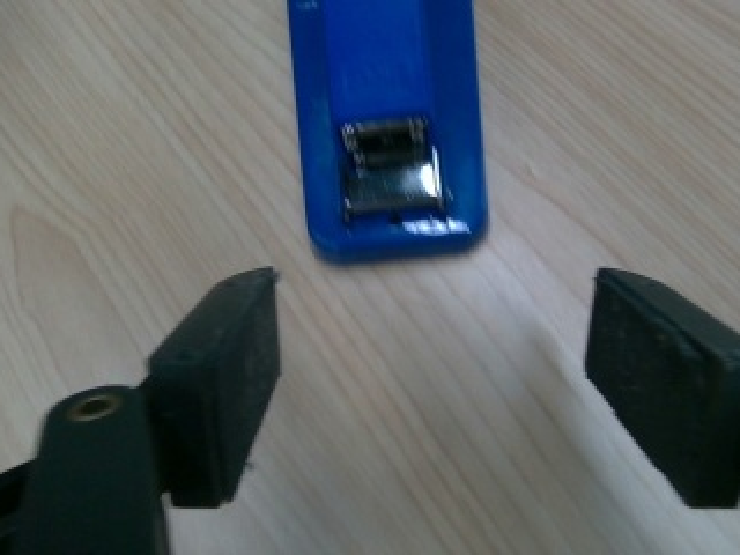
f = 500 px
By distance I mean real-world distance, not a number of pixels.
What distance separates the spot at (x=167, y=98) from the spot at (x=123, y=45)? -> 2.9 centimetres
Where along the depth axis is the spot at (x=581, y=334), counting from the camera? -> 12.6 centimetres
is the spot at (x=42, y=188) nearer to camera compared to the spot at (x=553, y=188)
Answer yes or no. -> no
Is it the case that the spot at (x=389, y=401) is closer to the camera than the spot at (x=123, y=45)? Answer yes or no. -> yes
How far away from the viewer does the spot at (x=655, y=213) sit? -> 13.1 centimetres
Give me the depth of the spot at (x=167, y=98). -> 16.5 centimetres
